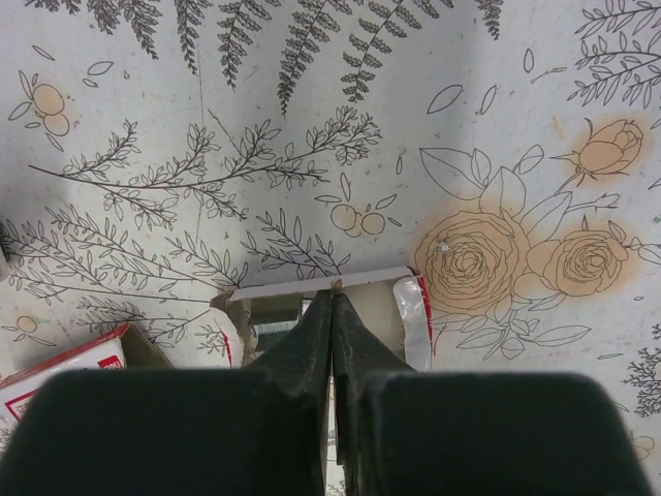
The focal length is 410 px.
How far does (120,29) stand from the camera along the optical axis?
0.122m

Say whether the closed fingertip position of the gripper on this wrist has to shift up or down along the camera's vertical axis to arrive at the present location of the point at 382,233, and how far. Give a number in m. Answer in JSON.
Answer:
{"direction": "up", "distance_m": 0.025}

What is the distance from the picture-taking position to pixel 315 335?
9.9cm

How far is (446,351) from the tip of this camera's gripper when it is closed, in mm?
51

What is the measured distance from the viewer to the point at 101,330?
165 mm

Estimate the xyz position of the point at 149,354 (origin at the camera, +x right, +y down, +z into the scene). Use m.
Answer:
(-0.075, 0.041, 0.163)

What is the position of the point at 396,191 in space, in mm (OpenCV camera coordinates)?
(21, -21, 137)

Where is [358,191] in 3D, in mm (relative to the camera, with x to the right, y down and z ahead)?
(8, -21, 138)

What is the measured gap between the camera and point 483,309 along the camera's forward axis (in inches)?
5.99

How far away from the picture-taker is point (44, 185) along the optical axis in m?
0.143

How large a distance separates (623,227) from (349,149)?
0.321 ft

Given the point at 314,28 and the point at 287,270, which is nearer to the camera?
the point at 314,28

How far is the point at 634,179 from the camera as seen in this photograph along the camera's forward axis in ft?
0.430

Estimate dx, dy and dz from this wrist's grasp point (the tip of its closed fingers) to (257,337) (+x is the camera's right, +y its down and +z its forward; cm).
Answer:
(-2.8, 1.4, 0.4)

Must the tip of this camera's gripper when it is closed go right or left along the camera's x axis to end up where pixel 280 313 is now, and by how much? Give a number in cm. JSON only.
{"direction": "left", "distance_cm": 1.9}

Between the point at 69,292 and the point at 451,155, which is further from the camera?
the point at 69,292

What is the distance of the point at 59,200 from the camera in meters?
0.145

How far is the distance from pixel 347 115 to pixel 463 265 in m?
0.066

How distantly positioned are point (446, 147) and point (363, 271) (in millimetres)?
52

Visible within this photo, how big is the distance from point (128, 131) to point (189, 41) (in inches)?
1.42

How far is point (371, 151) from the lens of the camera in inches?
5.21

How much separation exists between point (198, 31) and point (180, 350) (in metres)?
0.119

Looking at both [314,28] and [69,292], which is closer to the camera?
[314,28]

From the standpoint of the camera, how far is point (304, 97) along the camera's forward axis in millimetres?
127

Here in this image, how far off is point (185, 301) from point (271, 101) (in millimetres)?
83
